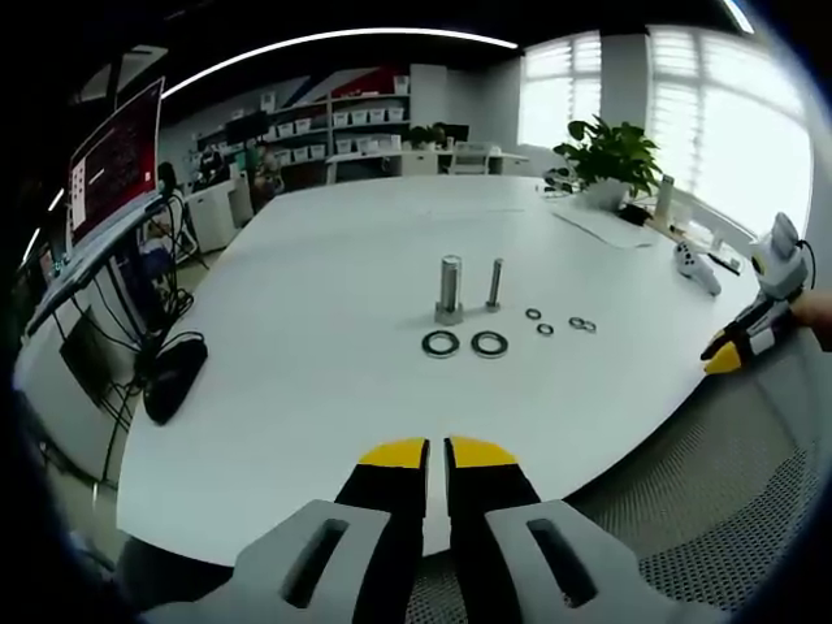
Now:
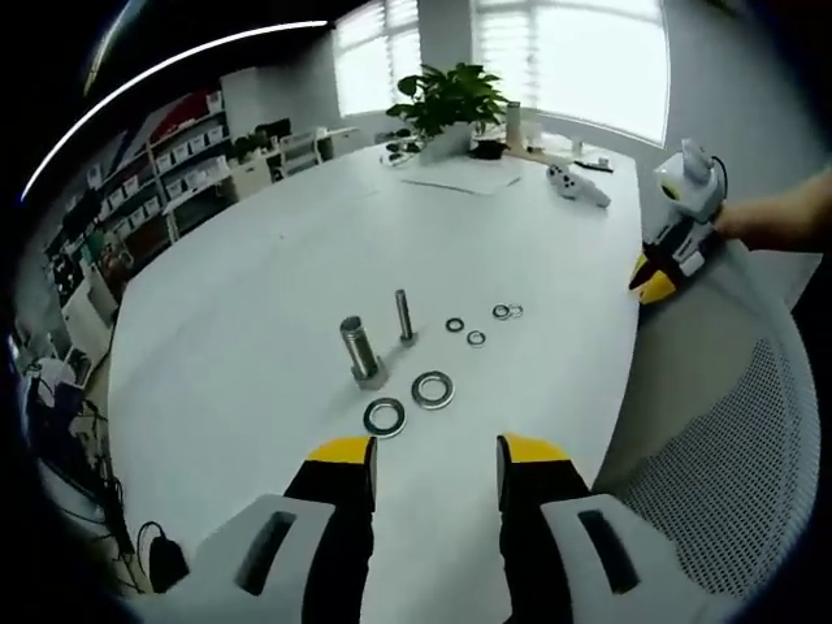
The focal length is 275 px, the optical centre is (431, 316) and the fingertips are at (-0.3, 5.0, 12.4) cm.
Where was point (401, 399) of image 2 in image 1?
[461, 339]
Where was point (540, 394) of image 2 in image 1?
[575, 391]
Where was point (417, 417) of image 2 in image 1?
[467, 356]
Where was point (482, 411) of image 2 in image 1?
[520, 377]
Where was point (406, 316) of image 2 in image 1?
[496, 286]
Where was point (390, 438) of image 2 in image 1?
[438, 359]
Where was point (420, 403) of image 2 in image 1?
[475, 349]
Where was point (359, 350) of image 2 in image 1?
[449, 281]
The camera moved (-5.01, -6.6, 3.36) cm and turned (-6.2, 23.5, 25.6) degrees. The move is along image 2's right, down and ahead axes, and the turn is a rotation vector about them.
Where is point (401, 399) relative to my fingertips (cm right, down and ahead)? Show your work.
Same point in image 1: (461, 339)
Lens distortion: small
With the camera's turn undone = (461, 339) rotated by (6.2, -23.5, -25.6) degrees = (350, 320)
Parallax in y = 320 − 399 = -79 px
Pixels from centre = 320 − 316 = 4 px
Depth = (focal length × move down − pixels from centre × move ahead) ÷ parallax = (275 × (-6.6) − 4 × 3.36) ÷ (-79) = (-1815 − 13.44) ÷ (-79) = -1828.44 ÷ (-79) = 23.1 cm
Right of the camera ≈ -2.6 cm
Down from the camera ≈ 7.2 cm
Offset = (right, down, depth) − fingertips = (-2.6, 7.2, 23.1) − (-0.3, 5.0, 12.4) = (-2.3, 2.2, 10.7) cm
Between the fingers? no
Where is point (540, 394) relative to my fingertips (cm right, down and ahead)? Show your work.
Same point in image 1: (575, 391)
Lens distortion: too large to triangulate
Depth ≈ 21.7 cm
Right of the camera ≈ 9.3 cm
Down from the camera ≈ 6.7 cm
Offset = (right, down, depth) − fingertips = (9.3, 6.7, 21.7) − (-0.3, 5.0, 12.4) = (9.6, 1.7, 9.3) cm
Between the fingers? no
